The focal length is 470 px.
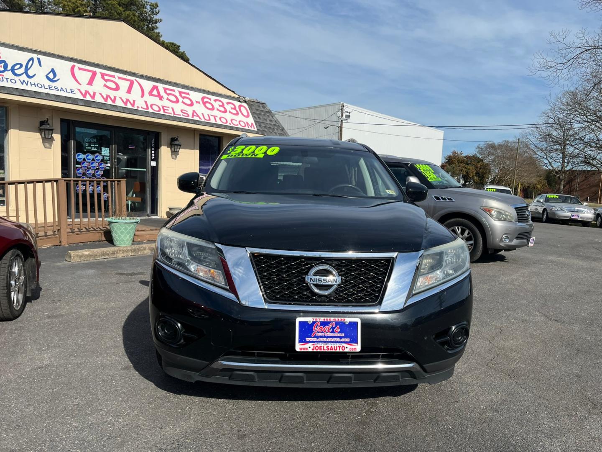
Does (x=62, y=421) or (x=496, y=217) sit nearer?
(x=62, y=421)

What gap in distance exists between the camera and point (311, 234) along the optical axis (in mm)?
2498

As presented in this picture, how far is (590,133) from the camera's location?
27.7 m

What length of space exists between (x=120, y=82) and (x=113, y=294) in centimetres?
769

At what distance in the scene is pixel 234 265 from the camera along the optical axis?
7.88 feet

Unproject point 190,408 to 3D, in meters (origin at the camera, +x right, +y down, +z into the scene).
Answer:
(-0.63, 1.04, 2.68)

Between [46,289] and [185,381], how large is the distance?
10.1 feet

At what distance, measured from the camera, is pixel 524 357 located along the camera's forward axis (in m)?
3.73

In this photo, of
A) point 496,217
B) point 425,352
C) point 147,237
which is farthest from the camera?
point 147,237

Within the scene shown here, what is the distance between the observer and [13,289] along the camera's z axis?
414 centimetres

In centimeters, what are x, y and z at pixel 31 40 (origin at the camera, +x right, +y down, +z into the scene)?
(-574, -395, 1002)

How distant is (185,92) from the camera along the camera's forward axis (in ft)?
42.1

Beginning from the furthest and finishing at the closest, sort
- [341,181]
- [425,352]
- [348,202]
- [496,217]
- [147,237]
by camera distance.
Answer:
[147,237] > [496,217] > [341,181] > [348,202] > [425,352]

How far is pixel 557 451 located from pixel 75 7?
109 feet

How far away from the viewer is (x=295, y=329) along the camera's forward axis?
2293 millimetres

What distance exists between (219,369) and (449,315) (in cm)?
123

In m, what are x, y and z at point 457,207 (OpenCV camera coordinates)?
(2.59, -0.30, 7.79)

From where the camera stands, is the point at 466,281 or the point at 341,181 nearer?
the point at 466,281

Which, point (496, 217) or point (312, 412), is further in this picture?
point (496, 217)

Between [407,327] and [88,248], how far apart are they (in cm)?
707

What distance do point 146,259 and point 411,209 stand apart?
529 cm

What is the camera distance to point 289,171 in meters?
3.88

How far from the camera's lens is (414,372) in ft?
8.04
